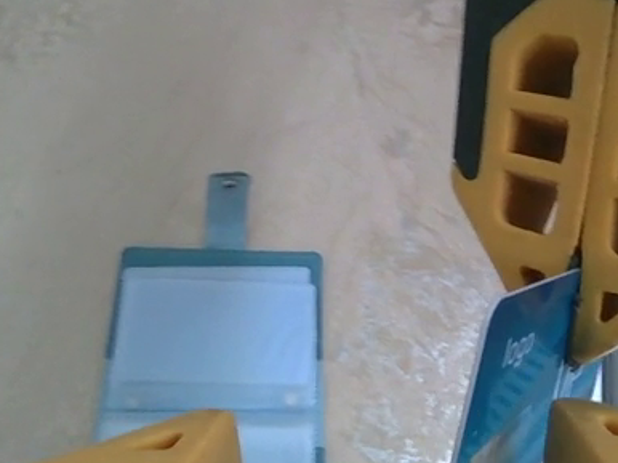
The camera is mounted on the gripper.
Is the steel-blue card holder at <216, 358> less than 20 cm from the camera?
nope

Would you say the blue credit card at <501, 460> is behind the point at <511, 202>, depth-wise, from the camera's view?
nope

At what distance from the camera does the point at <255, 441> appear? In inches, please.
Estimated at 11.7 in.

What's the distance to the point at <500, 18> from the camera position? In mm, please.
About 103 mm.

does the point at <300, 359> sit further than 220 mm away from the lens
yep

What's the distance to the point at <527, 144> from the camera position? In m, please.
The camera is 0.112 m from the point at <527, 144>.

